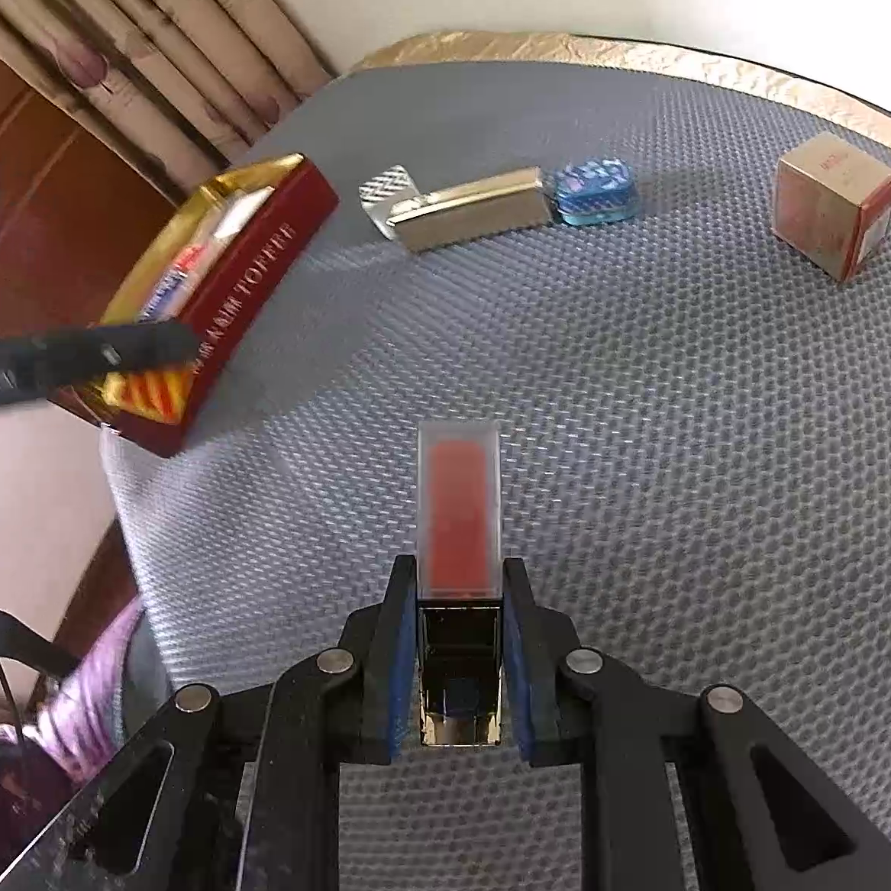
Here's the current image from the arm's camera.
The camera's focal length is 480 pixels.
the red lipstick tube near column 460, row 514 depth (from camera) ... 0.103 metres
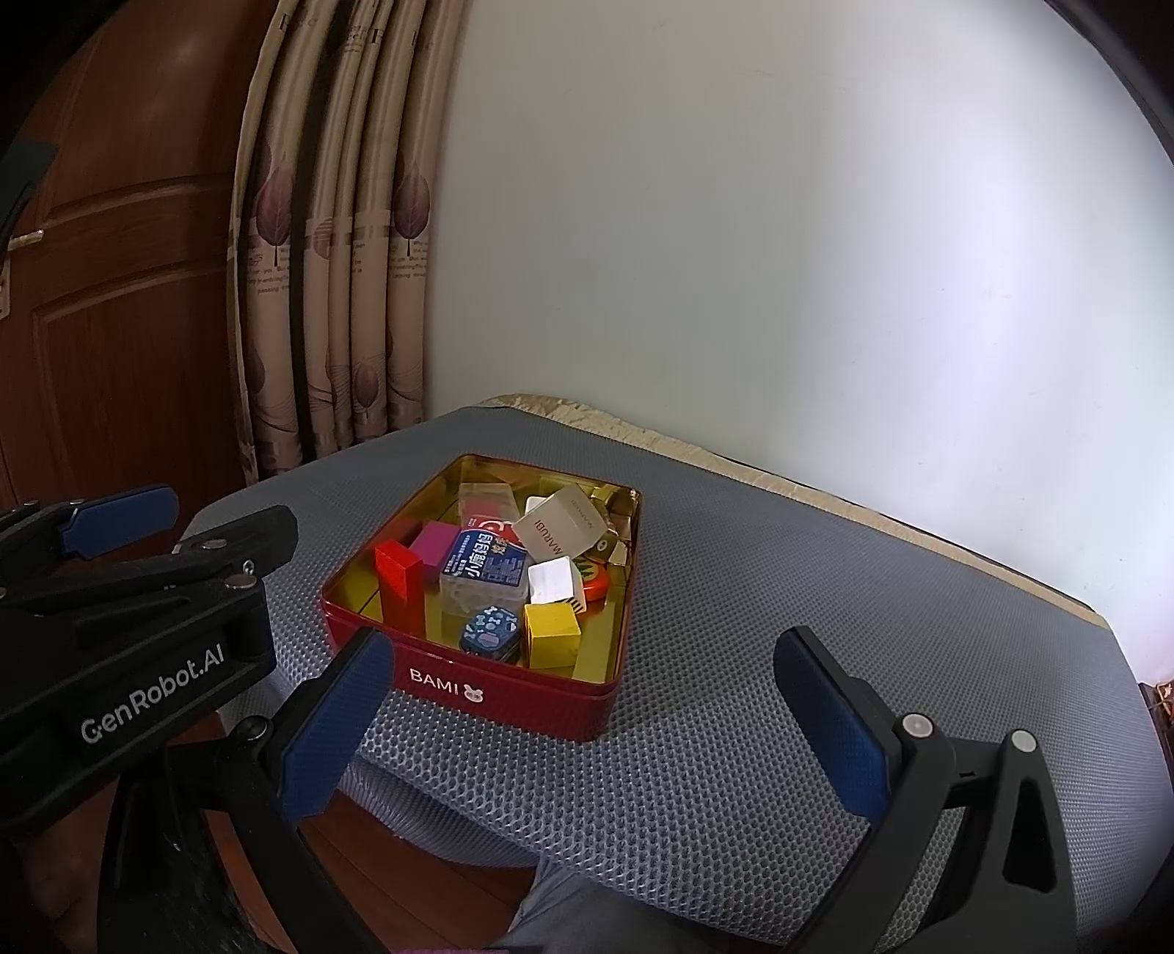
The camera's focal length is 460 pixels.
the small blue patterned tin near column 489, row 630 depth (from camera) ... 0.281 metres
